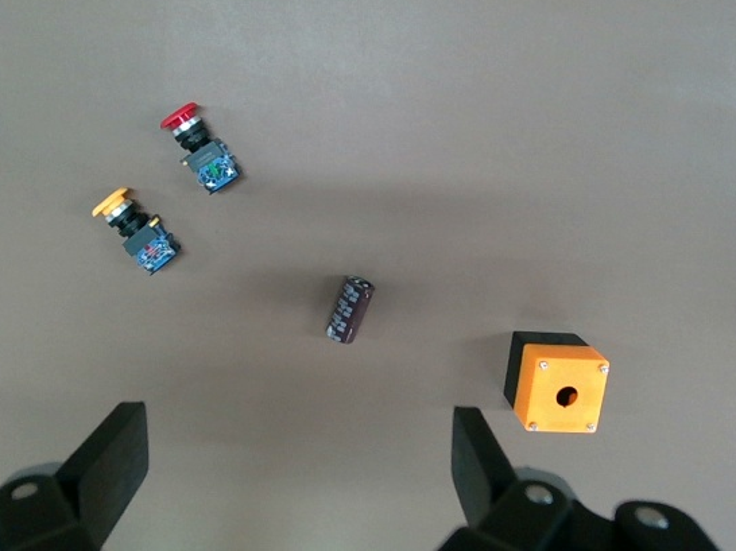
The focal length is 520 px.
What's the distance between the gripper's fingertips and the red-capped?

35.9 cm.

